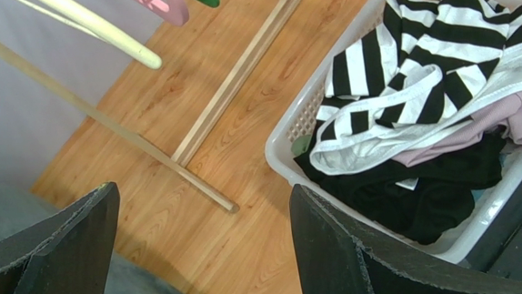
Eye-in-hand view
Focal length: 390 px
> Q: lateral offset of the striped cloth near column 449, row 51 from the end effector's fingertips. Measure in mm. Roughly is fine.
right: 265 mm
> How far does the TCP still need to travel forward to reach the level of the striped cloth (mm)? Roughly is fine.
~272 mm
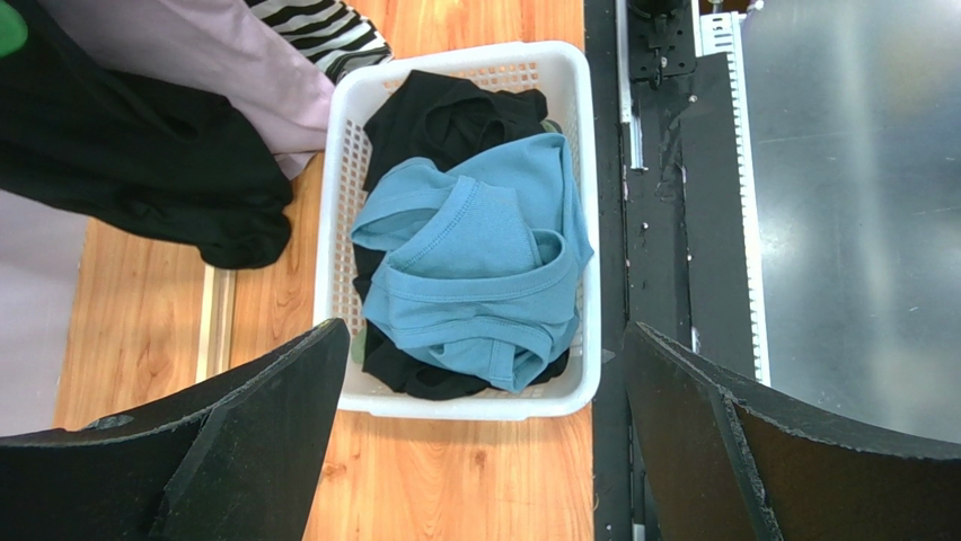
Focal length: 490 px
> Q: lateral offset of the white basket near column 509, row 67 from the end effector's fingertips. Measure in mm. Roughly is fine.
right: 18 mm
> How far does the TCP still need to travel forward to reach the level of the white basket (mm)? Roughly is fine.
~387 mm
